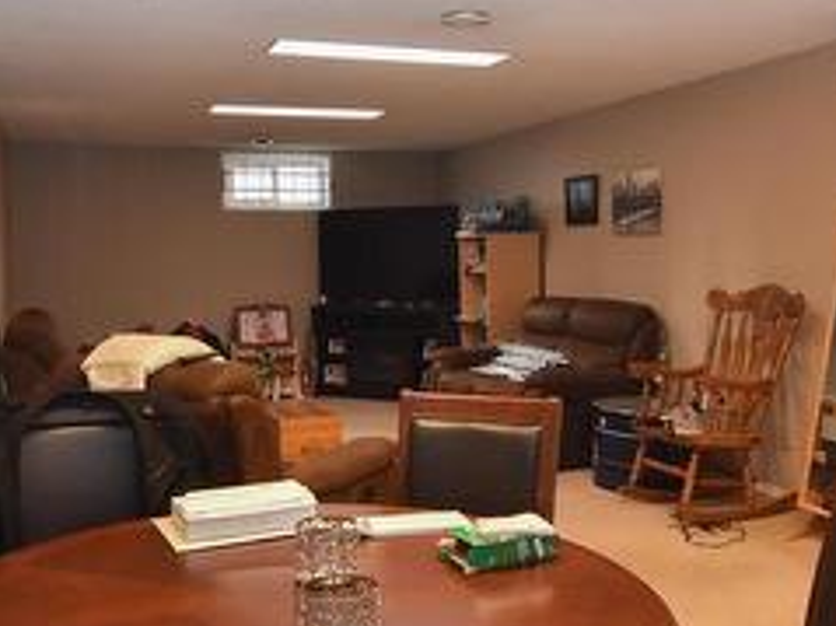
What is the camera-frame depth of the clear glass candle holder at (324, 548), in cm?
173.6
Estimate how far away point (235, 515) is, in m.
2.047
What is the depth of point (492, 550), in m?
1.869
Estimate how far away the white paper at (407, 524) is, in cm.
212.1
